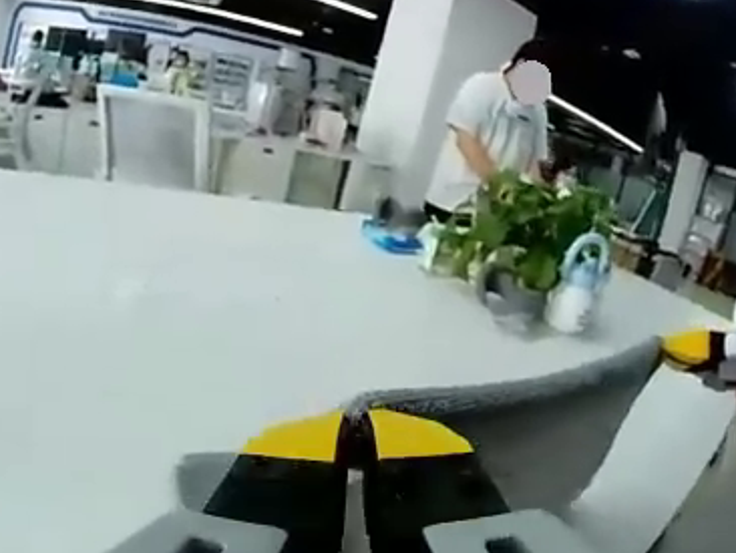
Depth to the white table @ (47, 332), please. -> roughly 391 millimetres
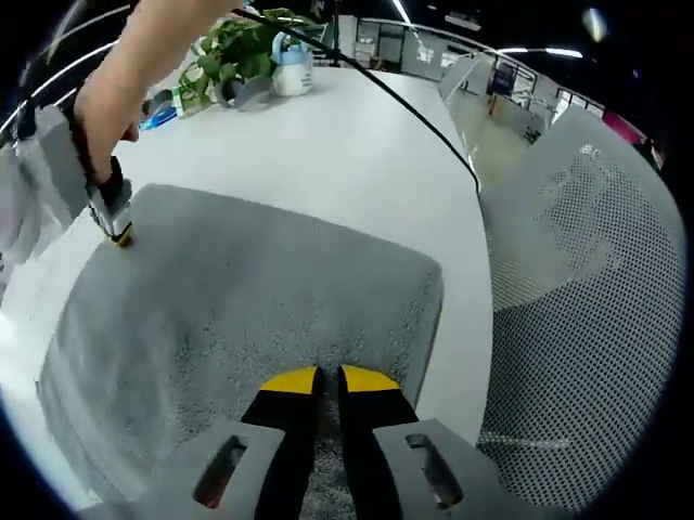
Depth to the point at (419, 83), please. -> roughly 846 millimetres
